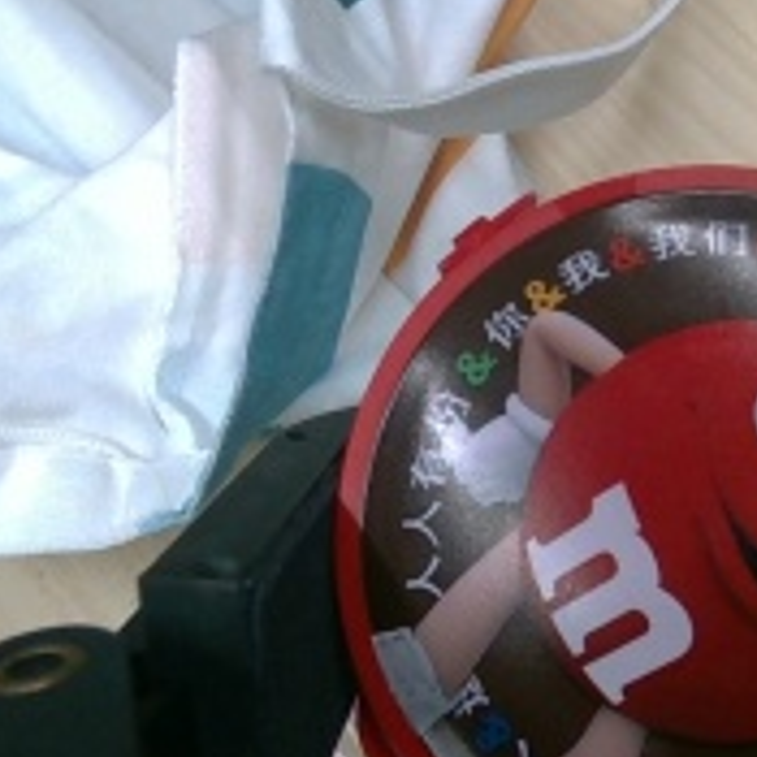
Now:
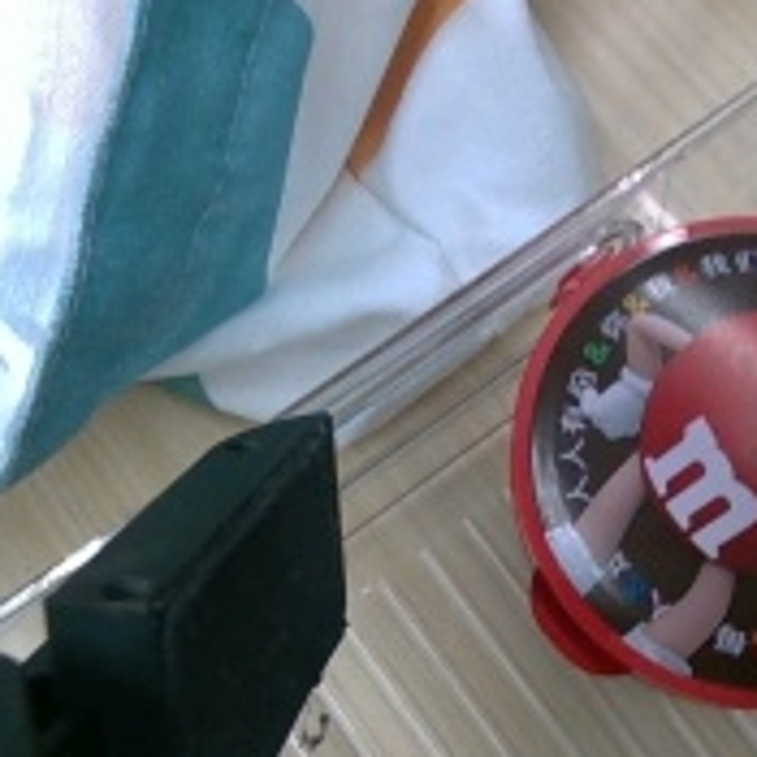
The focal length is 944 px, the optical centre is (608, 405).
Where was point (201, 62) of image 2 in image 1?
[310, 242]
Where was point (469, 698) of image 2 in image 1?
hidden
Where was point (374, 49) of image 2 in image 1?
[403, 195]
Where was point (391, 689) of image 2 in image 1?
hidden
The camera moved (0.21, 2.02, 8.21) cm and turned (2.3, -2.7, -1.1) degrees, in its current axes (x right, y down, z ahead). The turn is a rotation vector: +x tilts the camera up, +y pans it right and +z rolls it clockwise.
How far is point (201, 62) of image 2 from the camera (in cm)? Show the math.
In image 1: (310, 242)
Lens distortion: small
Corrected for the turn = (310, 242) rotated by (-2.3, 2.7, 1.1) degrees = (363, 278)
Shift in y = 278 - 62 = 216 px
Pixels from centre = 278 - 405 = -127 px
Depth = (focal length * move down - pixels from centre * move ahead) / shift = (944 * 2.02 - (-127) * 8.21) / 216 = (1906.88 - (-1042.67)) / 216 = 2949.55 / 216 = 13.7 cm
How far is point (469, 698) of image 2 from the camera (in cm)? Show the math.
In image 1: hidden, so can't triangulate
Depth by eye ~ 18.4 cm
